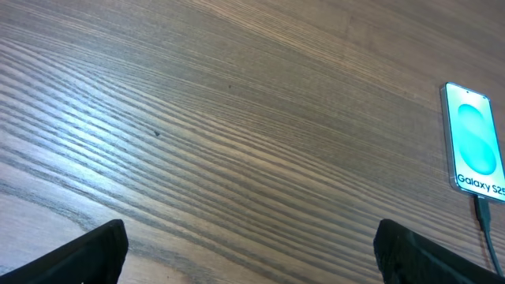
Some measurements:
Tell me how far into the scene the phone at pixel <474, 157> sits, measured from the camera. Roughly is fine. It's 29 centimeters away.
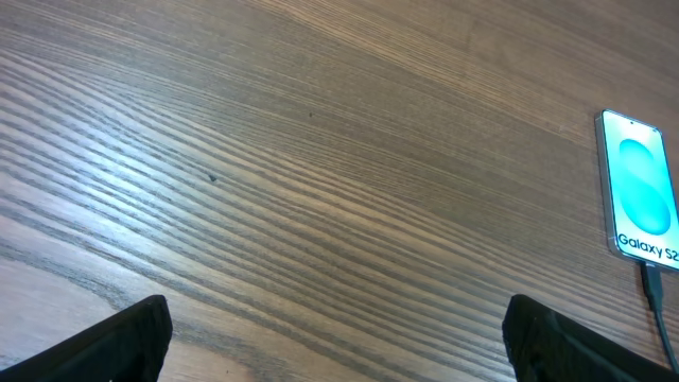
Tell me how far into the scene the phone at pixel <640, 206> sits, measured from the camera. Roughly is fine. It's 29 centimeters away.
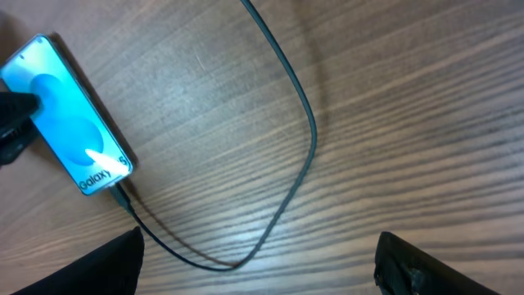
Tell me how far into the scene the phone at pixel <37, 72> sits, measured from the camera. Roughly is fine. It's 25 centimeters away.
